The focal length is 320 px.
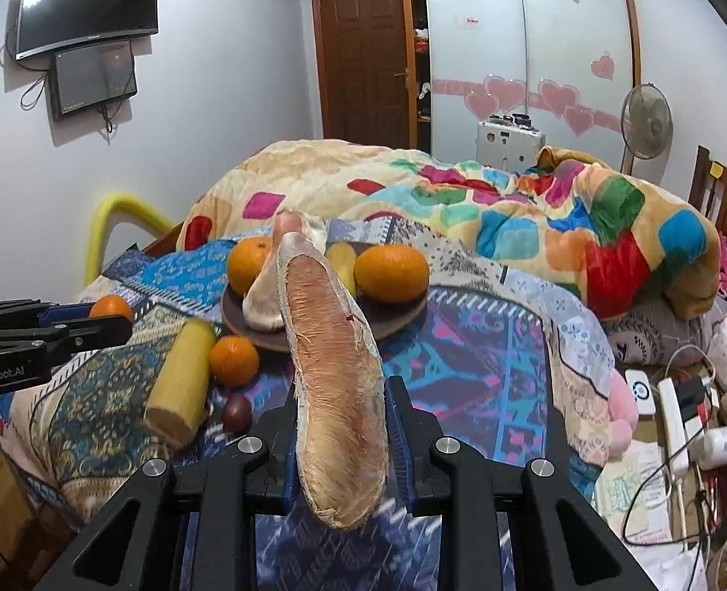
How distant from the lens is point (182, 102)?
1.220 metres

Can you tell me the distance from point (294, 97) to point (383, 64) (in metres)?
0.792

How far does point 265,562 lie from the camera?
0.111 m

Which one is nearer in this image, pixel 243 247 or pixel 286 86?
pixel 243 247

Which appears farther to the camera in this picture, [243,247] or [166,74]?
[166,74]

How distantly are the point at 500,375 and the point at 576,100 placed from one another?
2.104 meters

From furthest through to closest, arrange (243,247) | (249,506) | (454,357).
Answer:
1. (243,247)
2. (454,357)
3. (249,506)

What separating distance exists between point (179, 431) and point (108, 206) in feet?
4.316

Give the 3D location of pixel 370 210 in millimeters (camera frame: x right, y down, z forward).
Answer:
(13, -144, 528)

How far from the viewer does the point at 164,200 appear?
4.239 ft

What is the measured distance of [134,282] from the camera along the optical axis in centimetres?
36.5

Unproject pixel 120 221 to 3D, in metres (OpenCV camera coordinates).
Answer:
(-1.049, -0.339, 1.055)

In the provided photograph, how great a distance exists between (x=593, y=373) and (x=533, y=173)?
82.0 cm

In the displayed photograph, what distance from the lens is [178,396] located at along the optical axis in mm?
160

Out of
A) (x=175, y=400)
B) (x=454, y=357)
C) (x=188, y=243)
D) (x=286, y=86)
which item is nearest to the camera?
(x=175, y=400)

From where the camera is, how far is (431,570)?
0.361 feet

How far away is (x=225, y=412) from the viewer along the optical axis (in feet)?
0.591

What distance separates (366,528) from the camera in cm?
13.3

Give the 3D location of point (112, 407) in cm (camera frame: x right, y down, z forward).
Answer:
(-20.6, 9.1, 18.8)

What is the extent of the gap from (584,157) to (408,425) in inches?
42.30

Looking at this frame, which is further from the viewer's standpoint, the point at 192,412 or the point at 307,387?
the point at 192,412

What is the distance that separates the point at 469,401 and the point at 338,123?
9.385 ft

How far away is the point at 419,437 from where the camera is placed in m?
0.084
